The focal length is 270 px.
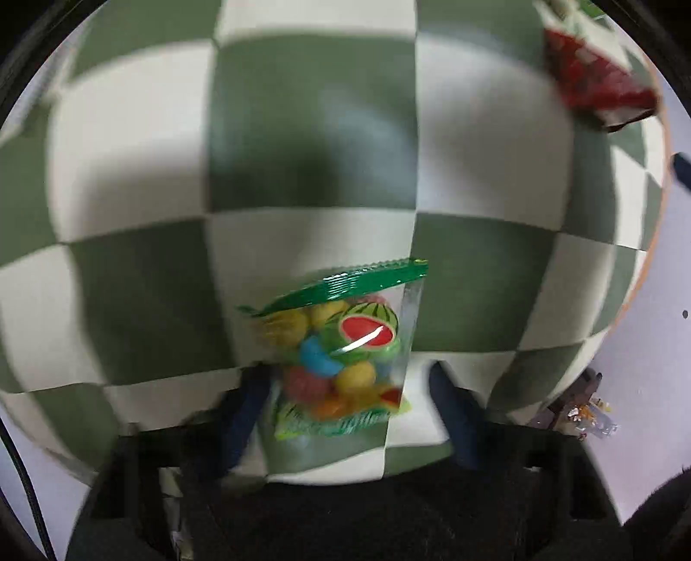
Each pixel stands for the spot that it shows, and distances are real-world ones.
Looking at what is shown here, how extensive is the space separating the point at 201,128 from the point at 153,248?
0.044m

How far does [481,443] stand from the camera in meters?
0.070

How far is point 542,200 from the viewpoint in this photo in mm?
81

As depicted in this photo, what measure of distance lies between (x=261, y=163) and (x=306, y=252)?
3.3cm

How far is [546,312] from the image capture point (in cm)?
11.0

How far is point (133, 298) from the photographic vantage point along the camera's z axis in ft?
0.261

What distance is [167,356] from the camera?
94 mm

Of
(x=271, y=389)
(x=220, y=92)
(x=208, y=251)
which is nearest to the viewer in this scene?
(x=220, y=92)

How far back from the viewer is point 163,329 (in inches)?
3.49

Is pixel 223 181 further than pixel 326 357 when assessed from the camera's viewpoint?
No

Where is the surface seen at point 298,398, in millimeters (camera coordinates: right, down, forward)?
(-21, 45, 106)

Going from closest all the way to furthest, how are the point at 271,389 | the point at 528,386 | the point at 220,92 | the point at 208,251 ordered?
the point at 220,92 → the point at 208,251 → the point at 271,389 → the point at 528,386

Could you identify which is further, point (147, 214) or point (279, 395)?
point (279, 395)

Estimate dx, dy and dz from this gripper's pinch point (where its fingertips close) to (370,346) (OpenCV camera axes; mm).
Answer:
(9, -14, -33)

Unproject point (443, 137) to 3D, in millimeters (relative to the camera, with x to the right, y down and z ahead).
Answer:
(31, -50, 71)

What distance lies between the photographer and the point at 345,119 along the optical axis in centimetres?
6.8

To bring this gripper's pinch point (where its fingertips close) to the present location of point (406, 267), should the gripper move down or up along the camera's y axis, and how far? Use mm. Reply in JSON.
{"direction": "up", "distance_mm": 43}

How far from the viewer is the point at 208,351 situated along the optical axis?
97 mm

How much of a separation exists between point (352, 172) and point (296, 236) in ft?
0.090

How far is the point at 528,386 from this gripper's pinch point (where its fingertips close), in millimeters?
122

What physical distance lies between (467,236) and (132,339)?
0.144 meters

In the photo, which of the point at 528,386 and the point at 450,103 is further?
the point at 528,386

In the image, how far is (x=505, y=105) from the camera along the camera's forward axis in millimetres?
65

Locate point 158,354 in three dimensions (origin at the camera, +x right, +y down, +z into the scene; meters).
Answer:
(-0.083, 0.027, 0.093)

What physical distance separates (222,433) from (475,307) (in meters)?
0.105

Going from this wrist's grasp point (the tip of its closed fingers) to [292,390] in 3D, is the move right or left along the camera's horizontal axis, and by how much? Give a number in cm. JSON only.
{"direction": "left", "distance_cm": 2.3}

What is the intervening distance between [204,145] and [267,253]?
43 millimetres
